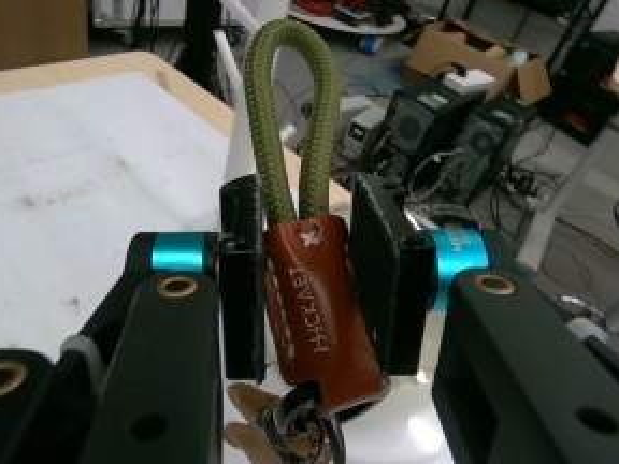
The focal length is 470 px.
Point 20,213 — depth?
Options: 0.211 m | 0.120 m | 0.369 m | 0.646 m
0.369 m
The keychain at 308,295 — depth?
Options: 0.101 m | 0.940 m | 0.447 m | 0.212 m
0.101 m
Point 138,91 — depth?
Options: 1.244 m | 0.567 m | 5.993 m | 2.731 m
0.567 m
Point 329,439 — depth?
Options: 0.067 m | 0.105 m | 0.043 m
0.105 m
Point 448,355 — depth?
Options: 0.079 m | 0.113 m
0.079 m
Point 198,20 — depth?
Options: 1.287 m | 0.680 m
1.287 m
